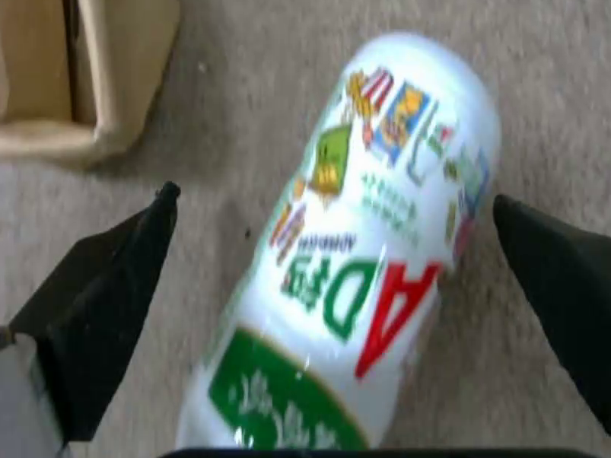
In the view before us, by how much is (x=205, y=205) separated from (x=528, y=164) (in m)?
0.14

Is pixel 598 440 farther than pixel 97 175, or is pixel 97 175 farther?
pixel 97 175

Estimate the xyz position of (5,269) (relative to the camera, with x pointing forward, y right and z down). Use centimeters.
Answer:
(17.5, -14.1, 1.4)

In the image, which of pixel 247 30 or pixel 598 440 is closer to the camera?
pixel 598 440

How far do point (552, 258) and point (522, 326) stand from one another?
0.07m

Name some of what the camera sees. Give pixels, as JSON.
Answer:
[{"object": "small white bottle", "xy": [370, 243]}]

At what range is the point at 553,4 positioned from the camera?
16.9cm

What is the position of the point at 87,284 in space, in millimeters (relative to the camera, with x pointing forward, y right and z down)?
(84, -49, 9)

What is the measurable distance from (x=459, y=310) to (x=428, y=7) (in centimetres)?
10.7

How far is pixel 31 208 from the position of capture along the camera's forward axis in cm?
17.9

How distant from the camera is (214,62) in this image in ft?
0.60

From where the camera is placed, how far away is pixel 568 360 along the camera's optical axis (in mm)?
91

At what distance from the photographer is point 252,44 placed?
181 mm

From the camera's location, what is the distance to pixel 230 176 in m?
0.17

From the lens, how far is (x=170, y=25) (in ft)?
0.59

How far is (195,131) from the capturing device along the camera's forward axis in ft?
0.58

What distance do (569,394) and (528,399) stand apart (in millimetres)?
16
